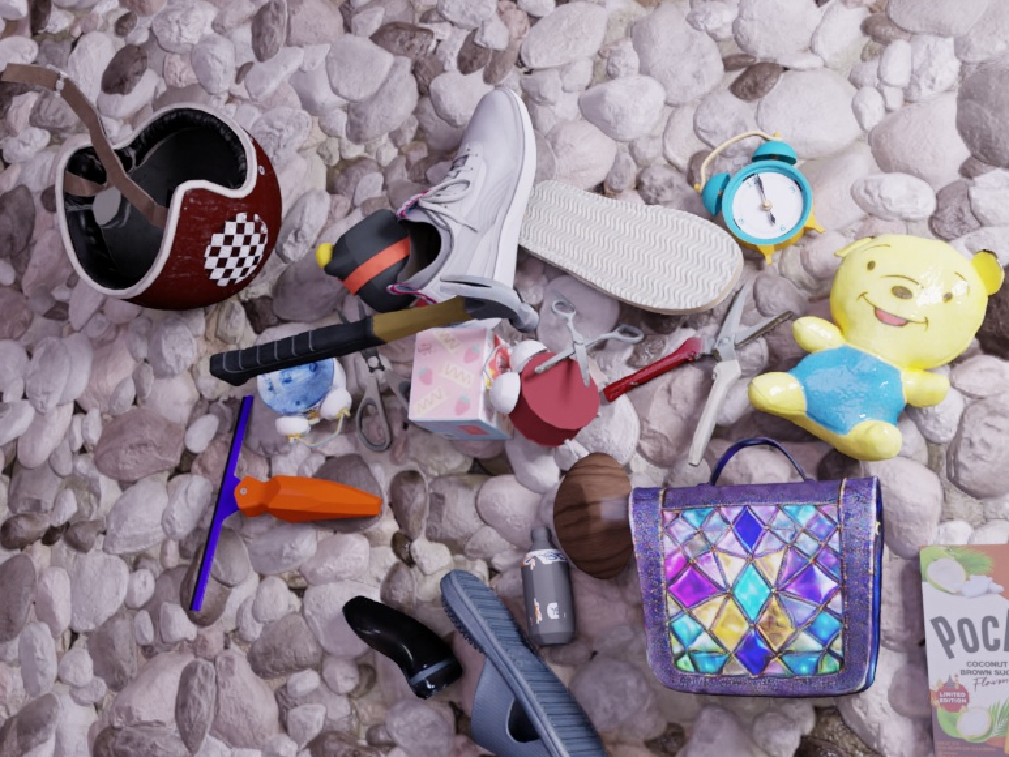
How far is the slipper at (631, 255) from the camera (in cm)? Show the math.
Edge pixels: (522, 225), (741, 279)
Physical size across the view: about 22.5 cm
Size in pixels = sqrt((741 - 522)^2 + (279 - 225)^2) = 226 px
Focal length: about 1200 px
Depth = focal length * physical size / size in pixels = 1200 * 22.5 / 226 = 119.5 cm
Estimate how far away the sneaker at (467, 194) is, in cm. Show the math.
Edge pixels: (511, 90), (513, 326)
Physical size across the view: about 24.2 cm
Size in pixels = sqrt((513 - 511)^2 + (326 - 90)^2) = 236 px
Depth = focal length * physical size / size in pixels = 1200 * 24.2 / 236 = 123.1 cm
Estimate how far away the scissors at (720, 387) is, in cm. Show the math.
Edge pixels: (793, 312), (691, 447)
Physical size across the view: about 16.0 cm
Size in pixels = sqrt((793 - 691)^2 + (447 - 312)^2) = 169 px
Depth = focal length * physical size / size in pixels = 1200 * 16.0 / 169 = 113.6 cm
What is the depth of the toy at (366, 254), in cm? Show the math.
Edge pixels: (355, 223), (407, 308)
Physical size across the view: about 10.5 cm
Size in pixels = sqrt((407 - 355)^2 + (308 - 223)^2) = 100 px
Depth = focal length * physical size / size in pixels = 1200 * 10.5 / 100 = 126.0 cm
